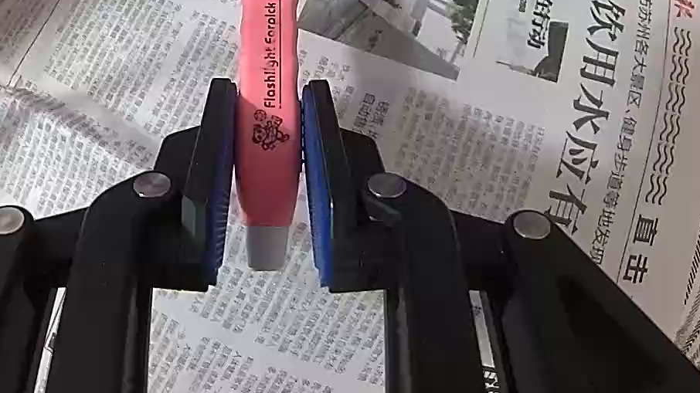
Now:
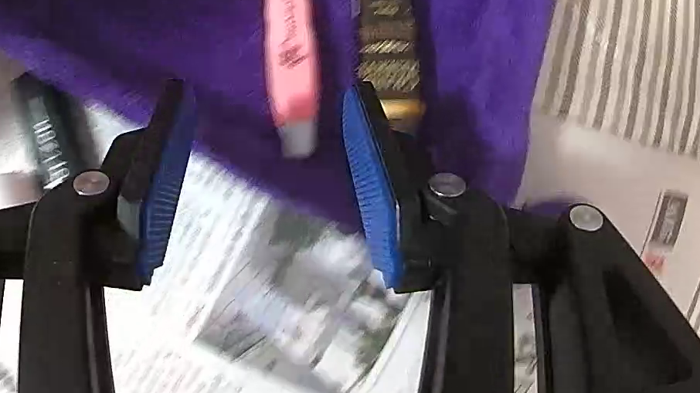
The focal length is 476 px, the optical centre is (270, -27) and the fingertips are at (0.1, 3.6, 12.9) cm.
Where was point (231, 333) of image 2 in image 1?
[333, 8]
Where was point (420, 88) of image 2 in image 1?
out of view
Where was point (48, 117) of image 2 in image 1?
out of view
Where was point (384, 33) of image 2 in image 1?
out of view
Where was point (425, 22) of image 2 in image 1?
out of view
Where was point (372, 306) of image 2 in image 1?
out of view
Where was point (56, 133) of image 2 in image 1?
out of view
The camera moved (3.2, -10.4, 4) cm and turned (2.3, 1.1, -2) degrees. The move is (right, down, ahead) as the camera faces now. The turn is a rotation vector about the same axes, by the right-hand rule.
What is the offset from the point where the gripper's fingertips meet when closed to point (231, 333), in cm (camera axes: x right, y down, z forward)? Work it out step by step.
Match in image 1: (333, 8)
Lens distortion: too large to triangulate
Depth by eye ≈ 13.0 cm
Right of the camera ≈ -1.3 cm
Down from the camera ≈ 12.5 cm
Offset = (right, down, depth) − fingertips = (-1.3, 12.5, 13.0) − (0.1, 3.6, 12.9) = (-1.4, 8.9, 0.1) cm
Between the fingers? no
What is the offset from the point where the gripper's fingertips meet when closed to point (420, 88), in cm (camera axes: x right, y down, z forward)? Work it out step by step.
Match in image 1: out of view, so can't triangulate
Depth by eye ≈ 15.0 cm
Right of the camera ≈ 5.0 cm
Down from the camera ≈ 3.8 cm
Offset = (right, down, depth) − fingertips = (5.0, 3.8, 15.0) − (0.1, 3.6, 12.9) = (4.9, 0.2, 2.1) cm
Between the fingers? no
